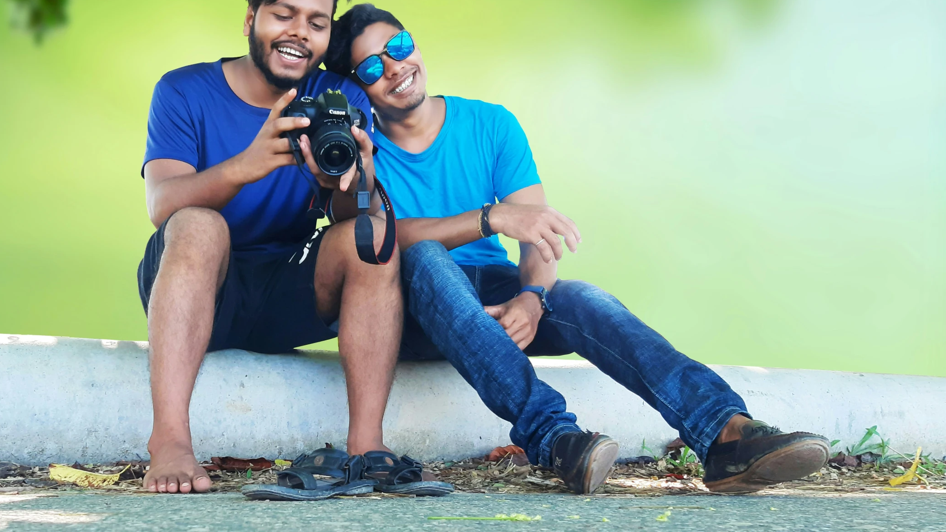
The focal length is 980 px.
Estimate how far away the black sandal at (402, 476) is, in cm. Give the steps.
Edges: (364, 477), (453, 486)
Actual size ≈ 18.4 cm
Size in pixels = √((453 - 364)² + (486 - 477)²) = 89 px
Depth = focal length · actual size / size in pixels = 980 · 18.4 / 89 = 202.6 cm
